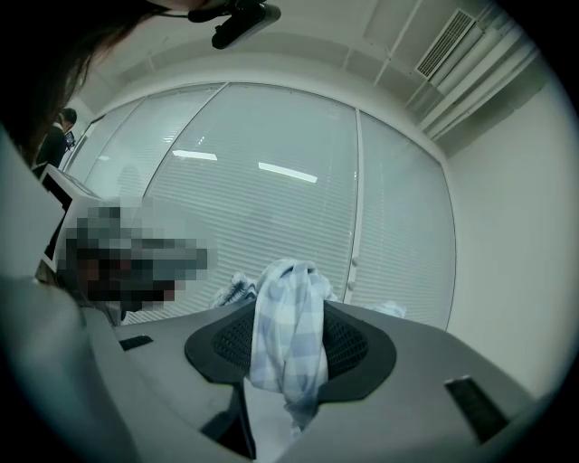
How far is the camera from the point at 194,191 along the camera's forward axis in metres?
0.551

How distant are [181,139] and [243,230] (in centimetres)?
72.6

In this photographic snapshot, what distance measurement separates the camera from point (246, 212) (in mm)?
558

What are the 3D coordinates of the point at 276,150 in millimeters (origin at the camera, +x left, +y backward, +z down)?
(72, -648, -417)

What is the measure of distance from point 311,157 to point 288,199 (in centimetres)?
28.2

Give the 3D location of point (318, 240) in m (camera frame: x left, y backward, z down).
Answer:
(-0.121, -0.568, 0.043)

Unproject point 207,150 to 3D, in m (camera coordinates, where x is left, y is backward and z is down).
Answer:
(0.443, -0.604, -0.430)

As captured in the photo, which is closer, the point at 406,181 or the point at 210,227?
the point at 210,227

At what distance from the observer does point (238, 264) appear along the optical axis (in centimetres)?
50.9

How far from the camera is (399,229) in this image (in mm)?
633

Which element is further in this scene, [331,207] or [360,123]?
[360,123]

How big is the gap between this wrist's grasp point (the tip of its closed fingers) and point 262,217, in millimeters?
481

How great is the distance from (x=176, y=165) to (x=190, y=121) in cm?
37.8

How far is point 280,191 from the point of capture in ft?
1.964

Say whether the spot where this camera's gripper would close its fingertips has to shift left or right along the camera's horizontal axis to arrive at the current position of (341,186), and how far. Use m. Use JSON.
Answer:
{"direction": "right", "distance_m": 0.264}

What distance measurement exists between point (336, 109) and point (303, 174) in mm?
732

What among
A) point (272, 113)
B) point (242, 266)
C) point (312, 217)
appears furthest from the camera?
point (272, 113)

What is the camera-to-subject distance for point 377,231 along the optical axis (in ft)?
2.006

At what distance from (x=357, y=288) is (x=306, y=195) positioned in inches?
18.76

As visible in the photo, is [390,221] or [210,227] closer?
[210,227]

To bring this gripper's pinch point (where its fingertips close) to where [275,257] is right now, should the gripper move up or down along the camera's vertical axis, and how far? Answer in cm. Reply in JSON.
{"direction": "down", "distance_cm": 5.2}

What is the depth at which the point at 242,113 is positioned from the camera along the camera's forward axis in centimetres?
69.1

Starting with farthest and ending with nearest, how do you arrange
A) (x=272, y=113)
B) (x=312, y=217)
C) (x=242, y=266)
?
(x=272, y=113), (x=312, y=217), (x=242, y=266)

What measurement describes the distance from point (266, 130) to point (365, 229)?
75.8cm

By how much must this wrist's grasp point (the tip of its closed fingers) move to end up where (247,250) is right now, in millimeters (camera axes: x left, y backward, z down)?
(163, -419, 27)

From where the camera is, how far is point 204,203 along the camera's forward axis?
544 millimetres

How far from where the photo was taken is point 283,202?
0.589m
